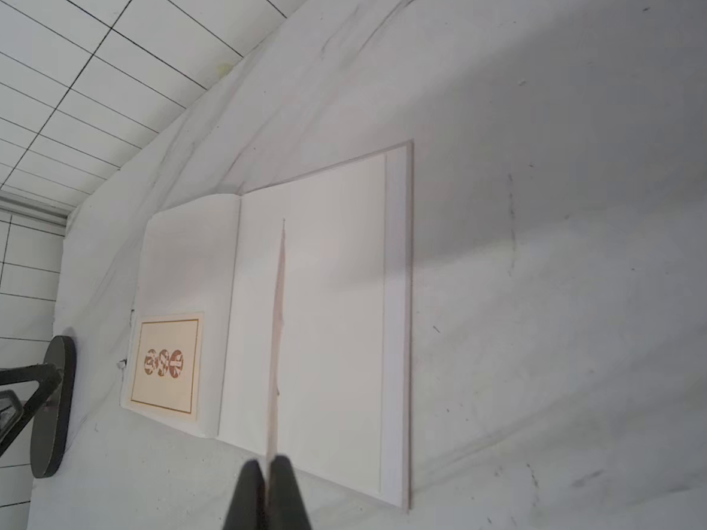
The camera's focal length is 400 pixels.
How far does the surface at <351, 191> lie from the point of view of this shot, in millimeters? 349 millimeters
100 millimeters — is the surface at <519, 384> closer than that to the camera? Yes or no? no
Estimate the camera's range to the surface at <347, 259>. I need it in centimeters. 33.7 centimeters
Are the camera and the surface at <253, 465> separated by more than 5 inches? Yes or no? no
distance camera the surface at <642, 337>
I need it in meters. 0.236 meters
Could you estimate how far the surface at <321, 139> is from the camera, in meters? 0.385 meters
